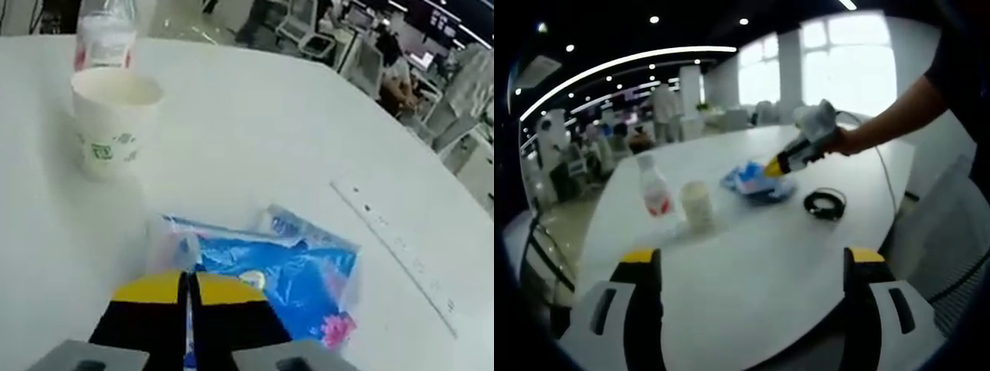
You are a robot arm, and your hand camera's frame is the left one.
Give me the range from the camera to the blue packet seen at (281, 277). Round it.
15 cm
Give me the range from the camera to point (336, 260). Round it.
18 cm
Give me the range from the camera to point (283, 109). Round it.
51 cm
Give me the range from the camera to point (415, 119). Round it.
198 cm
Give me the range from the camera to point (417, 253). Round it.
36 cm
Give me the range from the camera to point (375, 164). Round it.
50 cm
